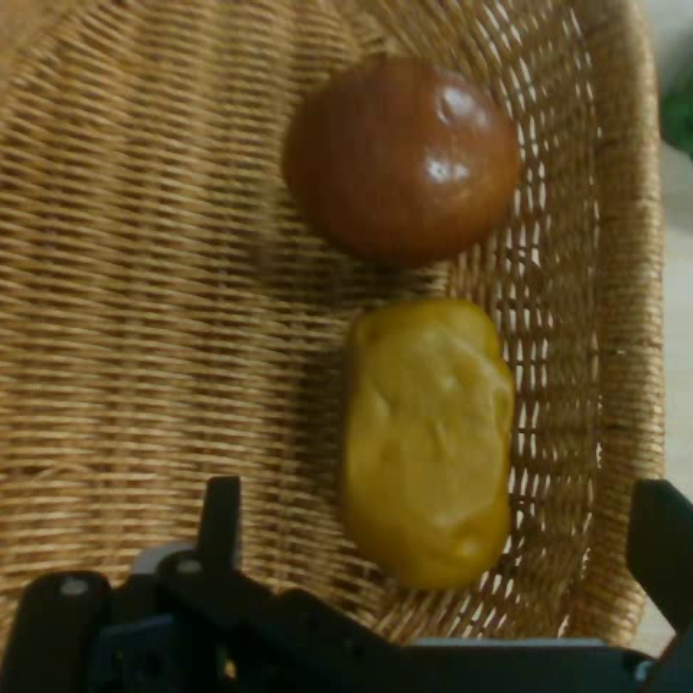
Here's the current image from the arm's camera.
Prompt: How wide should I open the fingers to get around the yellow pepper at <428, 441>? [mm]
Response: about 50 mm

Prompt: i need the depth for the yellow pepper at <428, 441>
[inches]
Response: about 10.3 in

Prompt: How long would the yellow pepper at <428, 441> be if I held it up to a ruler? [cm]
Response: about 9.1 cm

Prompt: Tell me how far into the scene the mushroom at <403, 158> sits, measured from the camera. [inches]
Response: about 10.6 in

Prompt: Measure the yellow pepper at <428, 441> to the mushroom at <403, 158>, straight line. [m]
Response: about 0.087 m

